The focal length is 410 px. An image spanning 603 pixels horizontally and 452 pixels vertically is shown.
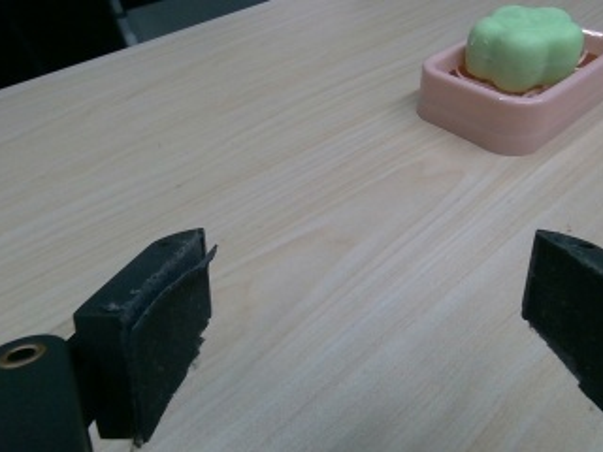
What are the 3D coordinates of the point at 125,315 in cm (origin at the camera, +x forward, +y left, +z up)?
(6.6, 2.7, -1.4)

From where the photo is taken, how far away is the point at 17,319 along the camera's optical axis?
0.200 metres

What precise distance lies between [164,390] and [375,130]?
226mm

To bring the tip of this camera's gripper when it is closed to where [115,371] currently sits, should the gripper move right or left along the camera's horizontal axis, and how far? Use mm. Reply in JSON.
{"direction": "left", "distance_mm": 48}

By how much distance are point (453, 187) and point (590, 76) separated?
0.371 ft

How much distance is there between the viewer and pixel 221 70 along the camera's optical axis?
1.188ft

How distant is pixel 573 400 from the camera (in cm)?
13.8

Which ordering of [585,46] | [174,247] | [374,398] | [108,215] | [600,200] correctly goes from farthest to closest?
1. [585,46]
2. [108,215]
3. [600,200]
4. [374,398]
5. [174,247]

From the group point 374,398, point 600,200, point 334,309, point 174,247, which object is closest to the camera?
point 174,247

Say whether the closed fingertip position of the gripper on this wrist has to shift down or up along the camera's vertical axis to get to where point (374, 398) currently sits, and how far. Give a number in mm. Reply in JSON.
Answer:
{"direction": "down", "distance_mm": 56}

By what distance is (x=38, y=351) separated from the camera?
0.065 m

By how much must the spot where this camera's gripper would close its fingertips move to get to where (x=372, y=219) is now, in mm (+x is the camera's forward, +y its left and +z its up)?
(101, -19, 11)

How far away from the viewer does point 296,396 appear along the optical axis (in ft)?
0.509

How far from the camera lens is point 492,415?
139 millimetres

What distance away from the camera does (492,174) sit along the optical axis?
0.225m

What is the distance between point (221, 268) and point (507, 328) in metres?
0.132

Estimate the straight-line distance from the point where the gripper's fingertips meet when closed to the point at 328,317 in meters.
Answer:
0.072

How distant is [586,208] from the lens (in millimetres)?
198

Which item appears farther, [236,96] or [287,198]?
[236,96]

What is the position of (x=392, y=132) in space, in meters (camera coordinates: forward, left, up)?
(0.266, -0.060, 0.061)

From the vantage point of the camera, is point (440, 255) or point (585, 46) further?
point (585, 46)

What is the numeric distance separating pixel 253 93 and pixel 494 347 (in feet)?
0.838

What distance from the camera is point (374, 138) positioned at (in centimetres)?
26.4

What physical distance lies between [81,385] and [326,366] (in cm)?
10.8

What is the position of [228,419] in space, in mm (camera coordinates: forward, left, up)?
(153, 27, -71)

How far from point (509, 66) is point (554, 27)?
0.033m

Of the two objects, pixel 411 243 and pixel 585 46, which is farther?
pixel 585 46
